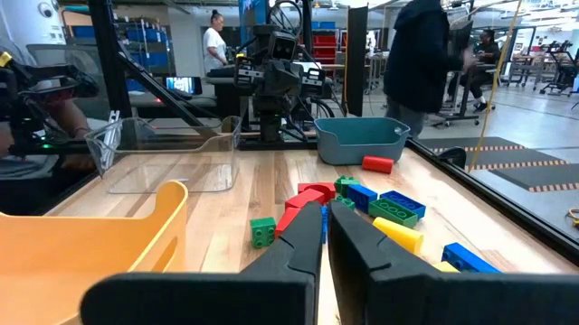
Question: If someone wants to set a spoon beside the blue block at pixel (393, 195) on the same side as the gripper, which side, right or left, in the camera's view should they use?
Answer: Left

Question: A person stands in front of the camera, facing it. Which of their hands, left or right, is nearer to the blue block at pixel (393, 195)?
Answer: Left

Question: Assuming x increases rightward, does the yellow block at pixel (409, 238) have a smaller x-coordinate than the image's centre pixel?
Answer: No

